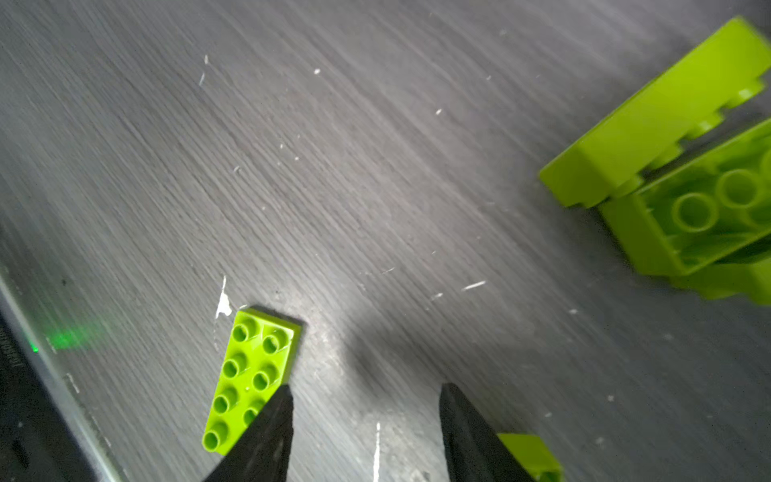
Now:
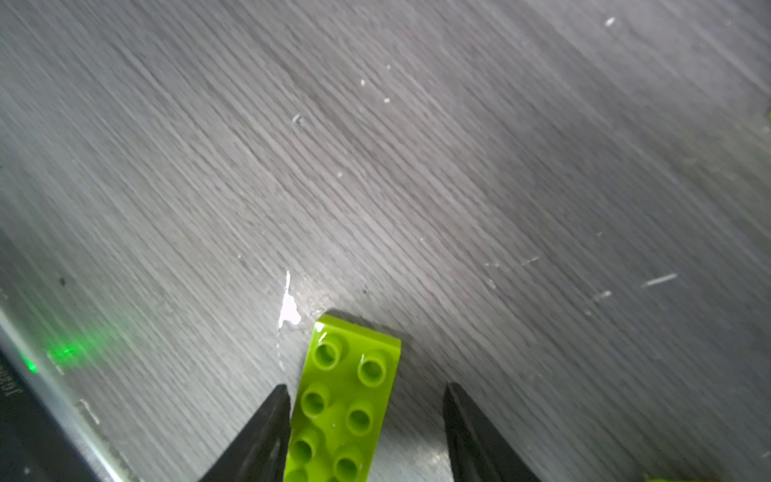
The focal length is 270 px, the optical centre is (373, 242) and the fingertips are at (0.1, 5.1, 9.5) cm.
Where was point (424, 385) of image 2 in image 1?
[314, 361]
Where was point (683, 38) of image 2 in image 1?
[483, 123]
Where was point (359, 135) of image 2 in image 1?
[278, 181]
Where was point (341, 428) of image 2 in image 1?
[249, 388]
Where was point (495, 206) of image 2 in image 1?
[366, 232]
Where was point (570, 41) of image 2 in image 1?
[414, 124]
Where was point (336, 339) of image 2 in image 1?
[250, 322]
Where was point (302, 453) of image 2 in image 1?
[220, 407]
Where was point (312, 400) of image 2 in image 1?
[229, 366]
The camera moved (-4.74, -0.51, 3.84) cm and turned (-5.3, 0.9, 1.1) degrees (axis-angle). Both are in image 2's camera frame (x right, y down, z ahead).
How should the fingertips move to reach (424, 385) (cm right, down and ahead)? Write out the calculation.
Same point in image 1: (314, 361)
Lens distortion: small
Without the rotation = (314, 361) rotated by (5.3, -0.9, -1.1) degrees = (314, 334)
Shift in x = 314 - 424 = -110 px
Pixels from centre = 314 - 373 = -59 px
Depth = (focal length * move right - pixels from centre * move ahead) / shift = (270 * (-4.74) - (-59) * 3.84) / (-110) = (-1279.8 - (-226.56)) / (-110) = -1053.24 / (-110) = 9.6 cm
Right of the camera ~ 1.8 cm
Down from the camera ~ 4.7 cm
From the fingertips = (right, down, depth) - fingertips = (1.8, 4.7, 9.6) - (0.1, 5.1, 9.5) = (1.7, -0.4, 0.1) cm
Between the fingers? yes
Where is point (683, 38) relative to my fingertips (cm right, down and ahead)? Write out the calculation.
Same point in image 1: (483, 123)
Lens distortion: small
Without the rotation = (483, 123) rotated by (5.3, -0.9, -1.1) degrees = (481, 91)
Shift in x = 481 - 683 = -202 px
Pixels from centre = 481 - 373 = 108 px
Depth = (focal length * move right - pixels from centre * move ahead) / shift = (270 * (-4.74) - 108 * 3.84) / (-202) = (-1279.8 - 414.72) / (-202) = -1694.52 / (-202) = 8.4 cm
Right of the camera ~ 9.7 cm
Down from the camera ~ -5.9 cm
From the fingertips = (right, down, depth) - fingertips = (9.7, -5.9, 8.4) - (0.1, 5.1, 9.5) = (9.6, -11.0, -1.1) cm
Between the fingers? no
